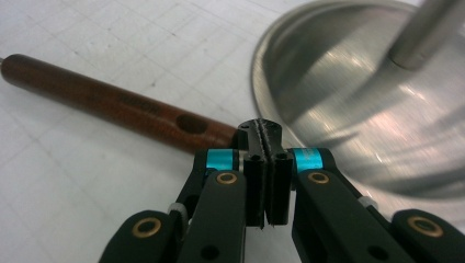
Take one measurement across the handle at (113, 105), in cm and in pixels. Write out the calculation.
Physical span ≈ 1.6 cm
Endpoints: (109, 119), (120, 89)
Span in pixels = √((120 - 109)² + (119 - 89)²) = 32 px
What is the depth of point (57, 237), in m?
0.096
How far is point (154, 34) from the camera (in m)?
0.151
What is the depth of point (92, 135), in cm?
11.8
